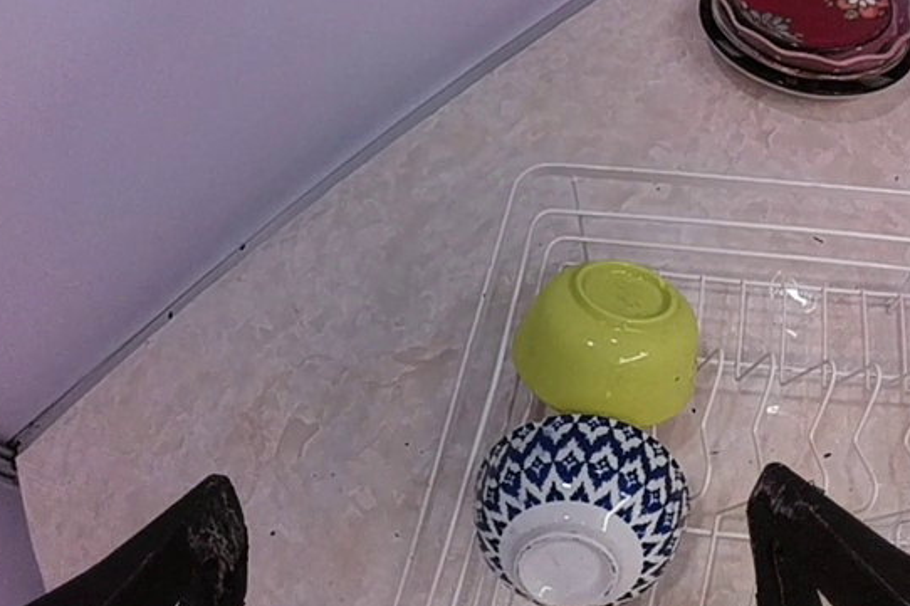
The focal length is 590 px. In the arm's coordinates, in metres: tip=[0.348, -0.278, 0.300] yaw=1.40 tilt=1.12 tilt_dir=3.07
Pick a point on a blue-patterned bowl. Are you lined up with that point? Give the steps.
Blue-patterned bowl: at (580, 516)
Where the gripper would land, going straight down: (581, 563)
Error right in the image ≈ 0.001 m
Error up in the image ≈ 0.022 m
Image right, in the arm's axes = (cos(yaw), sin(yaw)) = (cos(1.40), sin(1.40)) = (0.170, 0.985)
Image up, in the arm's axes = (-sin(yaw), cos(yaw)) = (-0.985, 0.170)
Move = error right × image right + error up × image up = 0.001 × (0.170, 0.985) + 0.022 × (-0.985, 0.170) = (-0.021, 0.005) m
Target = tip + move = (0.348, -0.278) + (-0.021, 0.005) = (0.327, -0.273) m
Distance to move = √((-0.021)² + 0.005²) = 0.022 m
Lined up (within 0.02 m)? 0.022 ≥ 0.02, so no
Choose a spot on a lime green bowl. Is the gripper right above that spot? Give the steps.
Lime green bowl: at (606, 341)
Where the gripper would land, going straight down: (581, 563)
Error right in the image ≈ 0.022 m
Error up in the image ≈ 0.108 m
Image right, in the arm's axes = (cos(yaw), sin(yaw)) = (cos(1.40), sin(1.40)) = (0.170, 0.985)
Image up, in the arm's axes = (-sin(yaw), cos(yaw)) = (-0.985, 0.170)
Move = error right × image right + error up × image up = 0.022 × (0.170, 0.985) + 0.108 × (-0.985, 0.170) = (-0.103, 0.040) m
Target = tip + move = (0.348, -0.278) + (-0.103, 0.040) = (0.245, -0.238) m
Distance to move = √((-0.103)² + 0.040²) = 0.110 m
Lined up (within 0.02 m)? 0.110 ≥ 0.02, so no
